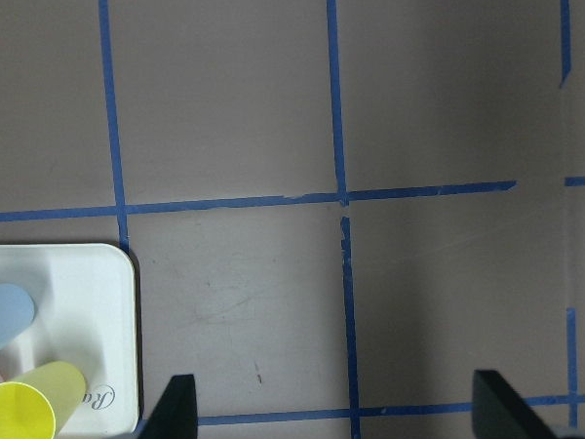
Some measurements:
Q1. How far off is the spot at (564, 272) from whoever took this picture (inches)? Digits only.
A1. 19.2

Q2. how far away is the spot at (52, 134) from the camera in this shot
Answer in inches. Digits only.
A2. 19.2

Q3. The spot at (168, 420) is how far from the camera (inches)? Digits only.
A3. 4.6

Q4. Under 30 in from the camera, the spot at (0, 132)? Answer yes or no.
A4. Yes.

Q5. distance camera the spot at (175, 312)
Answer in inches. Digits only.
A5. 19.6

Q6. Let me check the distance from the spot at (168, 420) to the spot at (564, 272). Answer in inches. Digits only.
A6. 19.5

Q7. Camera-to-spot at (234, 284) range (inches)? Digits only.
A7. 19.5

